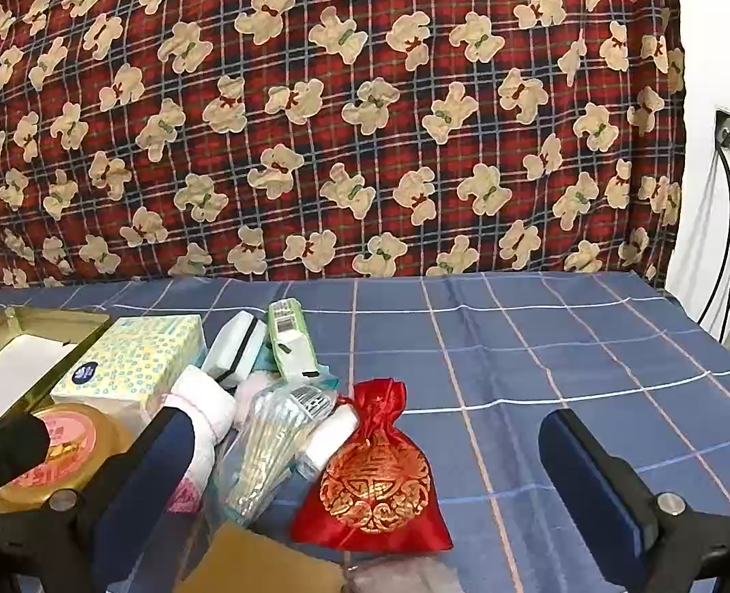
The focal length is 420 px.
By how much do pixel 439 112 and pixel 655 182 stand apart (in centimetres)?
34.4

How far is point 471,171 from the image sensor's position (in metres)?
0.534

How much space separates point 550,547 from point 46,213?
2.397ft

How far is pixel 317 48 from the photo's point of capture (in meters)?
0.454

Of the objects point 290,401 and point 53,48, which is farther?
point 53,48

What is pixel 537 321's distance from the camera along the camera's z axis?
1.480ft

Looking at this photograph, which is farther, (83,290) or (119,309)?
(83,290)

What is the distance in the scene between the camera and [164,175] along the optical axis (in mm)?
505

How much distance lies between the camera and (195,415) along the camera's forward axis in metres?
0.253

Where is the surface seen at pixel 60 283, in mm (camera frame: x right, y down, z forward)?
(-528, -21, 588)

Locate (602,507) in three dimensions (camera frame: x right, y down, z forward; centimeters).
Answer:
(5.0, 4.5, 7.0)

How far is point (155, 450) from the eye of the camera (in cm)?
8.6

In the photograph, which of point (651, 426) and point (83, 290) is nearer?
point (651, 426)

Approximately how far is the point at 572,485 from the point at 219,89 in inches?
21.14

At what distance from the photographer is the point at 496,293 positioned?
20.67 inches

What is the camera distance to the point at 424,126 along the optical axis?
512 mm

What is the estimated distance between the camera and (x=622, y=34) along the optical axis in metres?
0.443

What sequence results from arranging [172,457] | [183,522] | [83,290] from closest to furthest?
[172,457] → [183,522] → [83,290]

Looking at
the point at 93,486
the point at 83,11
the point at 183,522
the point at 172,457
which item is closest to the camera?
the point at 93,486

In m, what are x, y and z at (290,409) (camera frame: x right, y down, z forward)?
(-0.043, 0.065, 0.234)

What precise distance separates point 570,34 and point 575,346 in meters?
0.413

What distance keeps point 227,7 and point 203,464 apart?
1.641 feet
